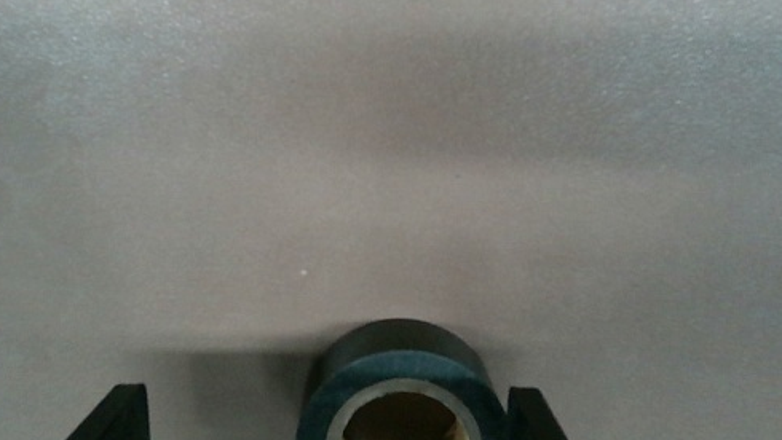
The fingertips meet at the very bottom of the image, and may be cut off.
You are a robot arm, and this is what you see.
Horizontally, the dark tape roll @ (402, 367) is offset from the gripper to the right.
